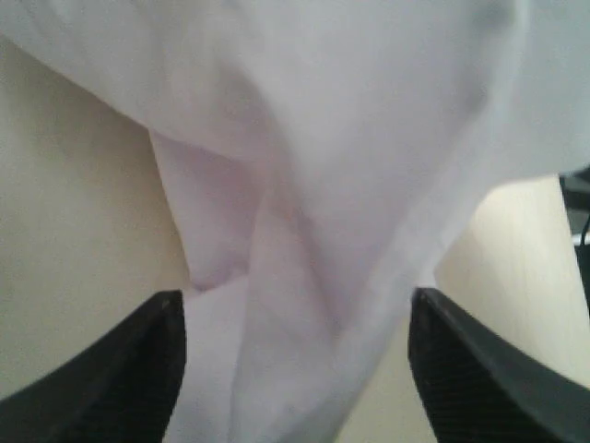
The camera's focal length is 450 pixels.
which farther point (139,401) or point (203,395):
point (203,395)
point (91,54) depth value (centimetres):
22.6
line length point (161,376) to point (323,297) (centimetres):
11.4
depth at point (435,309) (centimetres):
10.1
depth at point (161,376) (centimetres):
10.0
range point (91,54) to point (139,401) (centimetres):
19.0
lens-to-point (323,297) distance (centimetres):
20.6
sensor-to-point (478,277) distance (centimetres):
22.3
